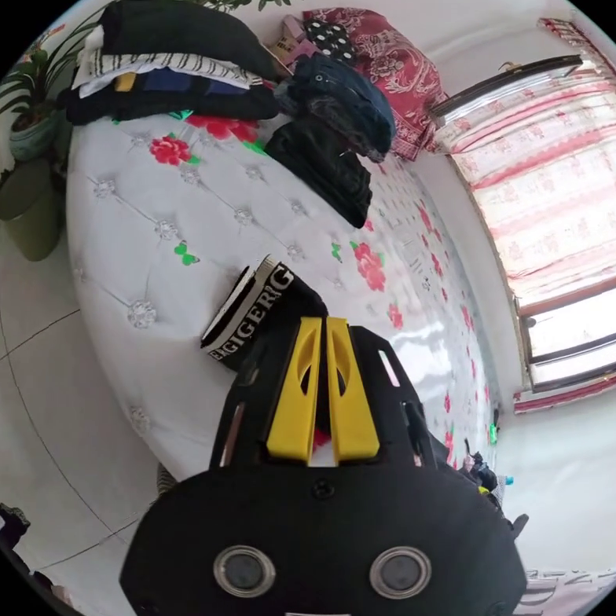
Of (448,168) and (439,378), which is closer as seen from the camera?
(439,378)

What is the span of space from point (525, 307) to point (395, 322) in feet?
7.589

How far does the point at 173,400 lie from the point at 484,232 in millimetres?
2380

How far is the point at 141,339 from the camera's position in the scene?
0.241m

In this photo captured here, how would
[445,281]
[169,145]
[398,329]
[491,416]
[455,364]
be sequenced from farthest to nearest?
[491,416] → [445,281] → [455,364] → [398,329] → [169,145]

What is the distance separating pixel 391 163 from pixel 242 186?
1.483m

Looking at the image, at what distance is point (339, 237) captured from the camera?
2.017 feet

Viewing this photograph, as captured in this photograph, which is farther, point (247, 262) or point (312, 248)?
point (312, 248)

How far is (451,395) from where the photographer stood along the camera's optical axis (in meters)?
0.899

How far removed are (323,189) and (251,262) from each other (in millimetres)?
371

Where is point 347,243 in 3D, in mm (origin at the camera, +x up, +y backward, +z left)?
(194, -636, -116)

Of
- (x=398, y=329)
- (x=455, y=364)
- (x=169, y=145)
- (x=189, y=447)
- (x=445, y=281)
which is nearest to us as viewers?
(x=189, y=447)

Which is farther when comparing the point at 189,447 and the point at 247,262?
the point at 247,262

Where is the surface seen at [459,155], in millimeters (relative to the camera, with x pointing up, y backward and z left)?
(1457, -1472, -1376)

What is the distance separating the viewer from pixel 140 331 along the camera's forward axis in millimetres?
243

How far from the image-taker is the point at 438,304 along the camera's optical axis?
1079 millimetres

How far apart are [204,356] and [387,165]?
1618 mm

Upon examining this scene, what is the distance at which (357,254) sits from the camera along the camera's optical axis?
25.80 inches

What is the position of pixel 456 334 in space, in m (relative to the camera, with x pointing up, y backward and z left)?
(-0.163, -1.208, -0.954)

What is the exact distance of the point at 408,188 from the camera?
1446 mm

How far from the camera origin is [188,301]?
301mm

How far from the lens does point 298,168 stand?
55.6cm

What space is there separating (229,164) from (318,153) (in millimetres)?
267
